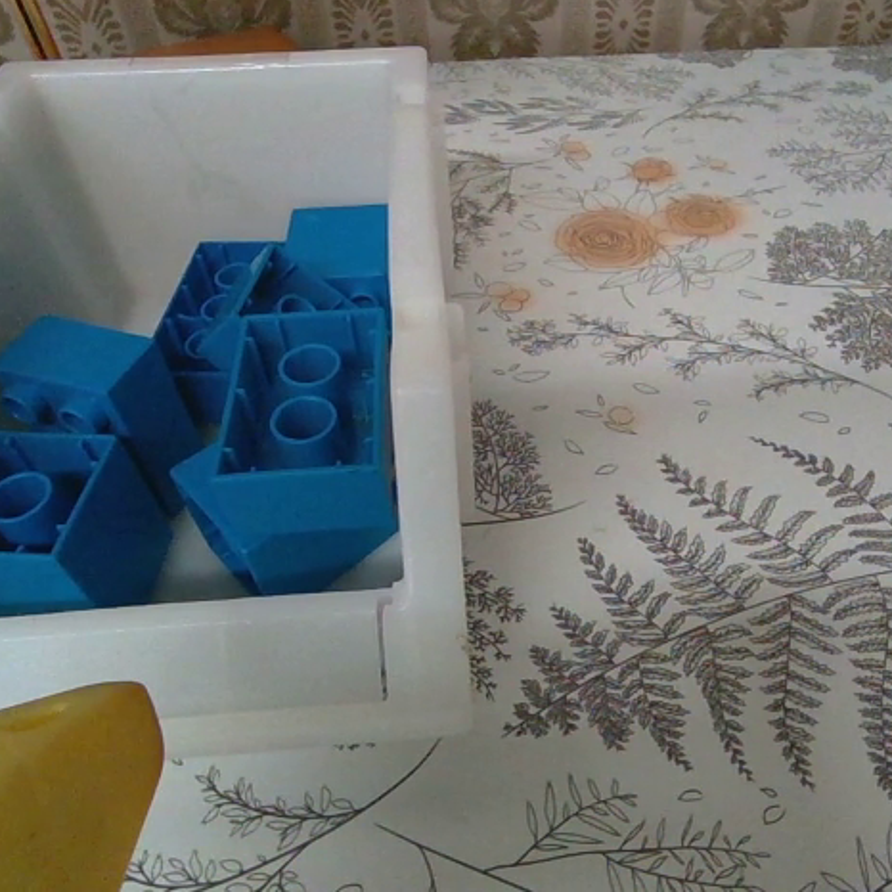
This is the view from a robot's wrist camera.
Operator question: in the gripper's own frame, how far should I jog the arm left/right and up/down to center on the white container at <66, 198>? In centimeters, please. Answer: It's 13.3 cm left and 4.2 cm up in the gripper's frame.
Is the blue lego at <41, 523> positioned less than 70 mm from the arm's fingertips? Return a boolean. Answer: False
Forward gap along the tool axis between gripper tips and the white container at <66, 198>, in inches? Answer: 6.2 in forward.
